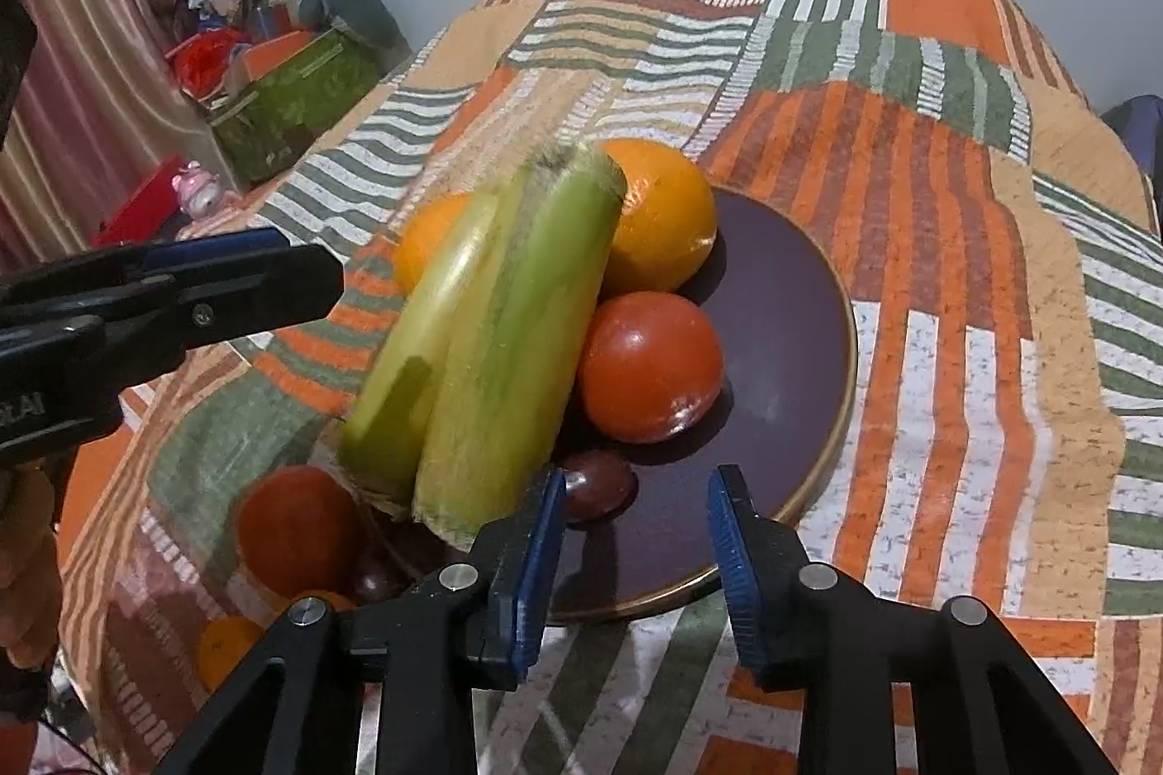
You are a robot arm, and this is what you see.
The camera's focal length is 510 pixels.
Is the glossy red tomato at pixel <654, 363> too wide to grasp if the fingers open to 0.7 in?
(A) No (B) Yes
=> B
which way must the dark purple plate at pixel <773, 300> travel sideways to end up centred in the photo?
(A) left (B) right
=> A
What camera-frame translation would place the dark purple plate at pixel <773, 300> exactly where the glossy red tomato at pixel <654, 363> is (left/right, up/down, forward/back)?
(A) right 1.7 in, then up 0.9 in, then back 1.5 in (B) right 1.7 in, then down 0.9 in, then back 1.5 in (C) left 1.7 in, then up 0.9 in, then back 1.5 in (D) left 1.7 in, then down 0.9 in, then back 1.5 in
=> D
